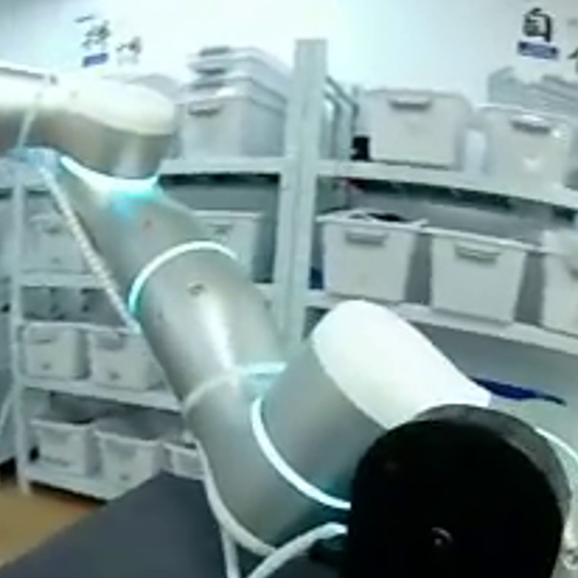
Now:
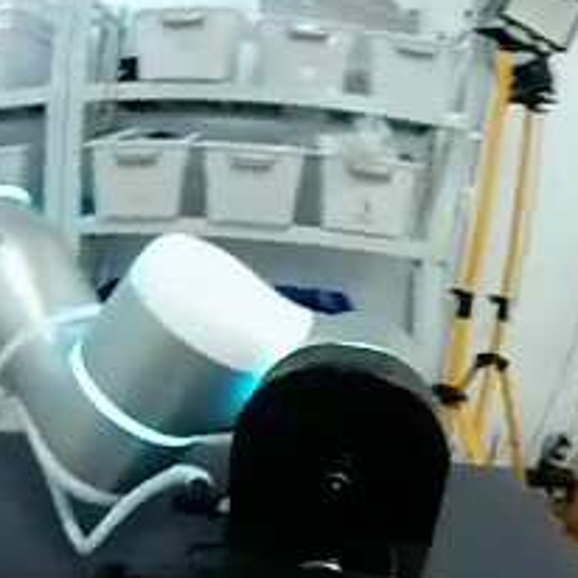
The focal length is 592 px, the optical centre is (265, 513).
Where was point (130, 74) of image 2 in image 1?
[362, 153]
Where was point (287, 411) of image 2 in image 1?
[404, 464]
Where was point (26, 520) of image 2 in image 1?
[188, 558]
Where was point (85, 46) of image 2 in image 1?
[318, 120]
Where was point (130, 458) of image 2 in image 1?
[294, 513]
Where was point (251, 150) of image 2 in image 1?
[476, 240]
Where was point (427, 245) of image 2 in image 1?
out of view
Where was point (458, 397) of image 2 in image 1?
out of view
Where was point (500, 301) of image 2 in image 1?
out of view
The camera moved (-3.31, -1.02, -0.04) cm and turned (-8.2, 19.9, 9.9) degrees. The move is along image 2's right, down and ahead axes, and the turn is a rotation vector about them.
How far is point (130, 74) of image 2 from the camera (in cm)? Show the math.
Same point in image 1: (362, 153)
Lens distortion: too large to triangulate
Depth ≈ 148.0 cm
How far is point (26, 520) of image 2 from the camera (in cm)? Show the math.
Same point in image 1: (188, 558)
Lens distortion: too large to triangulate
Depth ≈ 50.7 cm
